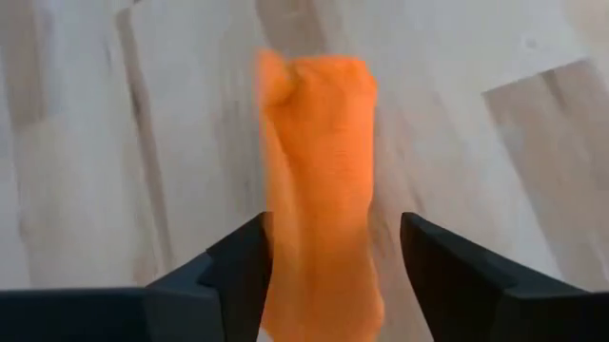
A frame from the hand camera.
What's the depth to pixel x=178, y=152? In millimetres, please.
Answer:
Looks like 169 millimetres.
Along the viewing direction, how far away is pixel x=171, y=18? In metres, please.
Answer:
0.180 metres or so.
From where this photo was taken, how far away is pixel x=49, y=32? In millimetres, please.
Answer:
I'd estimate 201 millimetres.
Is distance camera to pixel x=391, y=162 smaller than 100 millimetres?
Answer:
No
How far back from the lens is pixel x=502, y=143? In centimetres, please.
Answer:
About 13.4 centimetres from the camera.
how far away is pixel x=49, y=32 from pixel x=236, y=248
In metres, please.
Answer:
I'd say 0.226 metres.
